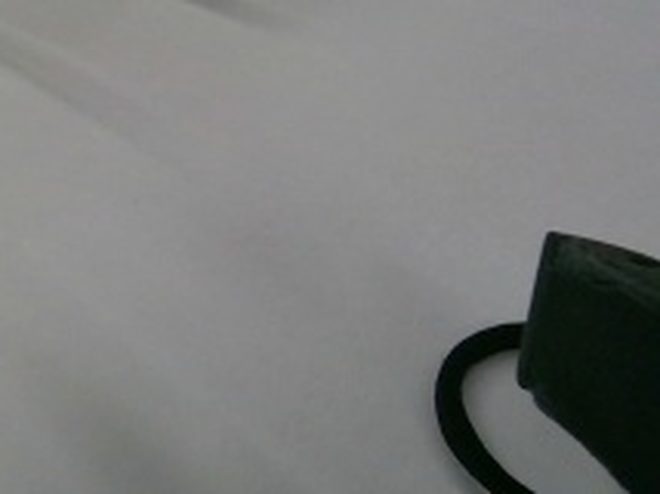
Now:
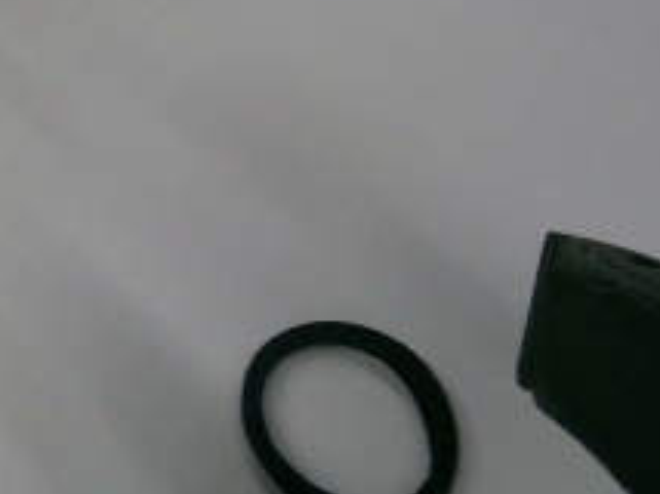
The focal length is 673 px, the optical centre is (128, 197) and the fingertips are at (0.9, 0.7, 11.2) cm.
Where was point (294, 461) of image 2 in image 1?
[504, 471]
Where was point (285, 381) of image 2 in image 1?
[478, 387]
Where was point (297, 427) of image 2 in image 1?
[500, 435]
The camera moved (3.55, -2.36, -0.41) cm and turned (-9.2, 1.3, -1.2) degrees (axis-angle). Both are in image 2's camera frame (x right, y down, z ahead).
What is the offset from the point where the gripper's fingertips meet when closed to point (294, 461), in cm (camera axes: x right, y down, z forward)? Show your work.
Match in image 1: (504, 471)
Lens distortion: small
Corrected for the turn = (504, 471) rotated by (9.2, -1.3, 1.2) degrees = (462, 356)
Parallax in x = 462 − 294 = 168 px
Pixels from centre = 462 − 128 = 334 px
Depth = (focal length × move right − pixels from centre × move ahead) ÷ parallax = (673 × 3.55 − 334 × (-0.41)) ÷ 168 = (2389.15 − (-136.94)) ÷ 168 = 2526.09 ÷ 168 = 15.0 cm
Right of the camera = (x − centre x) × depth ÷ focal length = (294 − 128) × 15.0 ÷ 673 = 3.7 cm
Down from the camera = (y − centre y) × depth ÷ focal length = (461 − 197) × 15.0 ÷ 673 = 5.9 cm
From the fingertips = (right, down, depth) − fingertips = (3.7, 5.9, 15.0) − (0.9, 0.7, 11.2) = (2.8, 5.2, 3.8) cm
Between the fingers? no
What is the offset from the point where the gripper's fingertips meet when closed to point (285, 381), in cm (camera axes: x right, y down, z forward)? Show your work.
Match in image 1: (478, 387)
Lens distortion: small
Corrected for the turn = (478, 387) rotated by (9.2, -1.3, 1.2) degrees = (445, 280)
Parallax in x = 445 − 285 = 160 px
Pixels from centre = 445 − 128 = 317 px
Depth = (focal length × move right − pixels from centre × move ahead) ÷ parallax = (673 × 3.55 − 317 × (-0.41)) ÷ 160 = (2389.15 − (-129.97)) ÷ 160 = 2519.12 ÷ 160 = 15.7 cm
Right of the camera = (x − centre x) × depth ÷ focal length = (285 − 128) × 15.7 ÷ 673 = 3.7 cm
Down from the camera = (y − centre y) × depth ÷ focal length = (381 − 197) × 15.7 ÷ 673 = 4.3 cm
From the fingertips = (right, down, depth) − fingertips = (3.7, 4.3, 15.7) − (0.9, 0.7, 11.2) = (2.8, 3.6, 4.5) cm
Between the fingers? no
